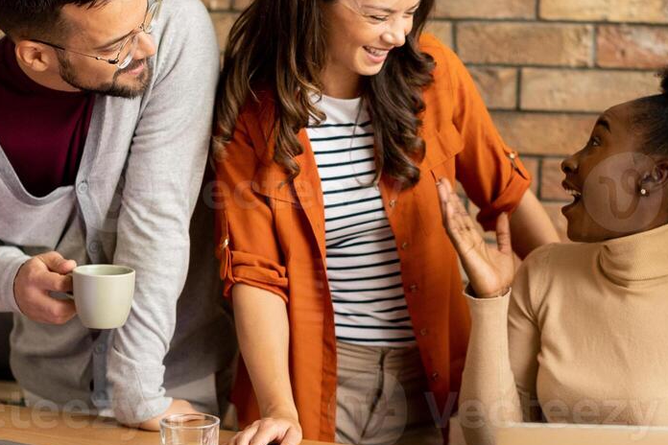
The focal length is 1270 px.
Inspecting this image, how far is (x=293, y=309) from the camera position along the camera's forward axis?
1938 mm

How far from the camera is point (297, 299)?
1939 millimetres

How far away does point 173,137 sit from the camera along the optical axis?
6.09 ft

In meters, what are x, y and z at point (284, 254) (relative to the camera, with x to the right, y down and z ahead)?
(-0.07, 0.05, 1.94)

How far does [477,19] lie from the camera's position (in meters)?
2.56

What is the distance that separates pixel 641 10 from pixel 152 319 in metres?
1.18

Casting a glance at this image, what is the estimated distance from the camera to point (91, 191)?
1869mm

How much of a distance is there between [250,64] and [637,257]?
2.12ft

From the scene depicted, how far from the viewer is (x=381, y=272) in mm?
2016

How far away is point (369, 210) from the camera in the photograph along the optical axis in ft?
6.52

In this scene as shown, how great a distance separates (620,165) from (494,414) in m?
0.40

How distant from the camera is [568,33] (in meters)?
2.49

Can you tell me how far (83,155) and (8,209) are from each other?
14 cm

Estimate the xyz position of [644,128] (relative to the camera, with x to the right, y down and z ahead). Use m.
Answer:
(0.44, -0.13, 1.77)

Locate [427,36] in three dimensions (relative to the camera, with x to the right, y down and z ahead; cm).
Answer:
(15, -30, 206)

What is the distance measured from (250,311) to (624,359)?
0.55 meters

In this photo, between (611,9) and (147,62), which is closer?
(147,62)

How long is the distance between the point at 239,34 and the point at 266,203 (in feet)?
0.89

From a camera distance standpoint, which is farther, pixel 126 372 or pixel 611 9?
pixel 611 9

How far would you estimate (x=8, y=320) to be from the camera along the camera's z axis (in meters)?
2.74
